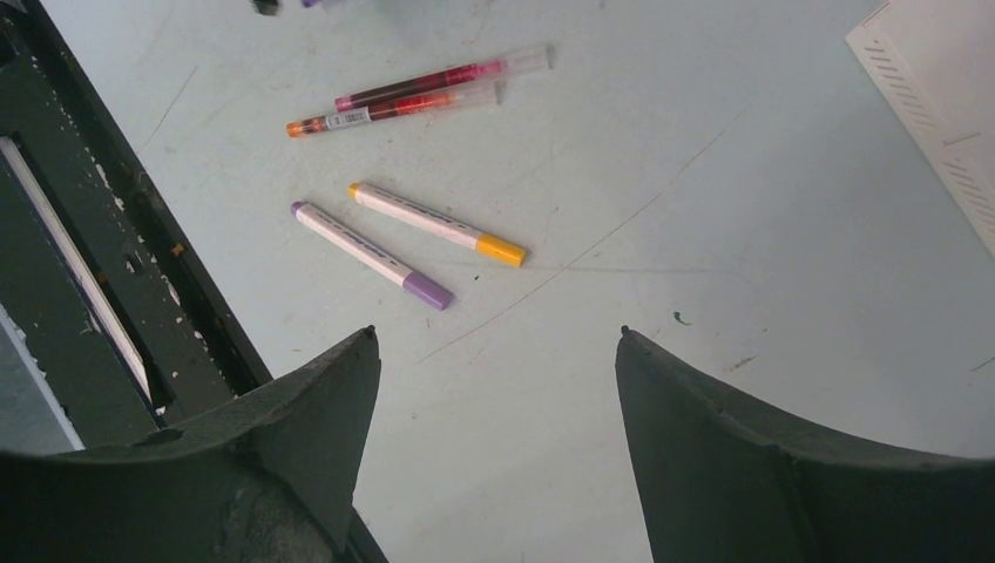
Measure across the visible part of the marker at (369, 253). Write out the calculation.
Physical size ≈ 12.3 cm
Edges: (292, 204), (448, 304)
Size in the image = sqrt((448 - 292)^2 + (304 - 204)^2) = 185 px
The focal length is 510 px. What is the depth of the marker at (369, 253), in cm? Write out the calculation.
Distance from the camera = focal length * physical size / size in the image = 510 * 12.3 / 185 = 33.9 cm
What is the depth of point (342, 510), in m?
0.115
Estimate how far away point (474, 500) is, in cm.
33.5
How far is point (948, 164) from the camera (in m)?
0.285
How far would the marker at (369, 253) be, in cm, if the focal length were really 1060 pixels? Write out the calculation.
Distance from the camera = focal length * physical size / size in the image = 1060 * 12.3 / 185 = 70.5 cm
